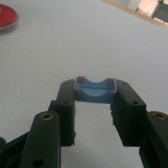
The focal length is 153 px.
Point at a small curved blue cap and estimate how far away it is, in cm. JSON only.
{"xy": [95, 90], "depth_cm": 8.1}
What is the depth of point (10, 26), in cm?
23.1
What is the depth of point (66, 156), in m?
0.130
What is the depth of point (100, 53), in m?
0.243
